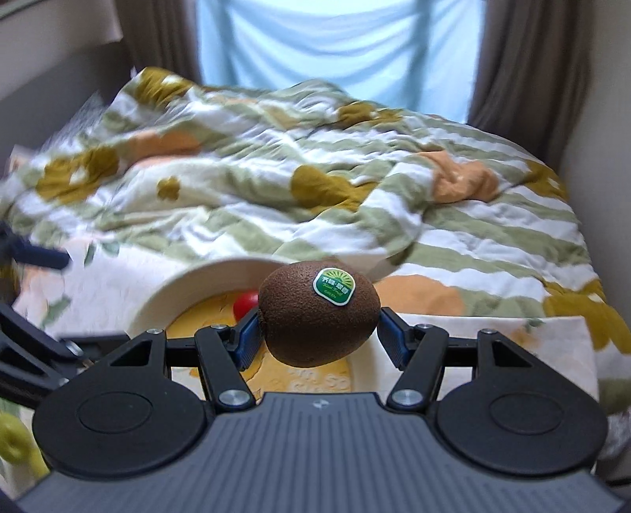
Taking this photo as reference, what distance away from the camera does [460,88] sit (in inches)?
41.20

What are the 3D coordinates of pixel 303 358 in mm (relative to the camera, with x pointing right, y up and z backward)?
(-6, -47, -114)

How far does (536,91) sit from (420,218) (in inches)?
33.36

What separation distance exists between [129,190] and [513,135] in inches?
52.17

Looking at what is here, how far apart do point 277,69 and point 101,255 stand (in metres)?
1.231

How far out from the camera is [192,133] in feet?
2.322

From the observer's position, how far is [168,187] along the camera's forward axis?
59.9cm

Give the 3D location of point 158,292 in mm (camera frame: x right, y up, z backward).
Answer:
(-128, -39, -207)

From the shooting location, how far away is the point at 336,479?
0.036m

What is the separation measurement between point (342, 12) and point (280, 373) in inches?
50.78

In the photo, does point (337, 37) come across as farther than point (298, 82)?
No

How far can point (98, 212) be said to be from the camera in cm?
61.2

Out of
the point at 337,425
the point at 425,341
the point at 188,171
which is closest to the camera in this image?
the point at 337,425

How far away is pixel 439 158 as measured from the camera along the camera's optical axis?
66.3 centimetres

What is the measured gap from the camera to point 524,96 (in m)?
0.820

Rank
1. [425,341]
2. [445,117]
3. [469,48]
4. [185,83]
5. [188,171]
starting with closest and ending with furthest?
1. [425,341]
2. [188,171]
3. [185,83]
4. [469,48]
5. [445,117]

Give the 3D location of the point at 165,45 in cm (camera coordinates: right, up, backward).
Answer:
(-70.4, 90.6, -98.9)

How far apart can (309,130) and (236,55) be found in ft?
2.470

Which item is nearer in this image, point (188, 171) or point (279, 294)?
point (279, 294)

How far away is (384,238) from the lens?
470 millimetres

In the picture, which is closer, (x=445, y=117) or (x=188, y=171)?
(x=188, y=171)

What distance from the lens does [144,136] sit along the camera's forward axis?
693 mm

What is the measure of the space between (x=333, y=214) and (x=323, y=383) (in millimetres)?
351
